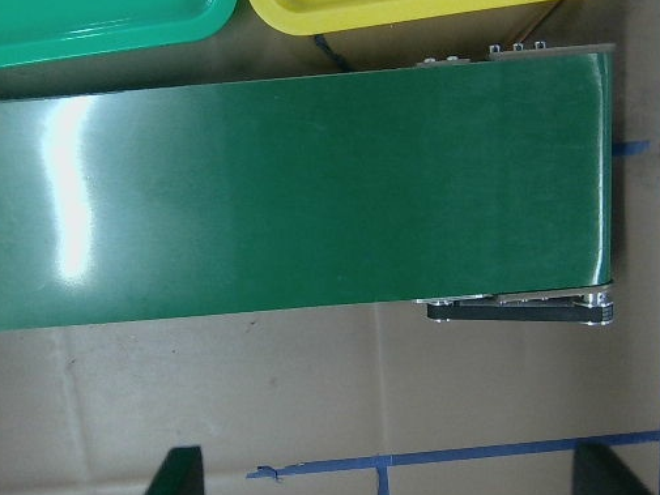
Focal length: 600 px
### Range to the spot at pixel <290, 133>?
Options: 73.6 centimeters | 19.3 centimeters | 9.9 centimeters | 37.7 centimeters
37.7 centimeters

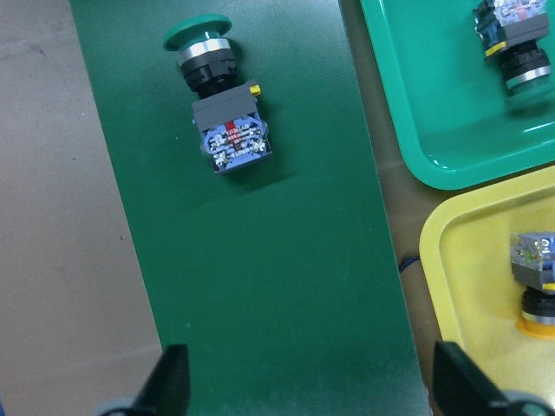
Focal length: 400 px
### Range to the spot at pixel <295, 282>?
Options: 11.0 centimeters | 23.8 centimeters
23.8 centimeters

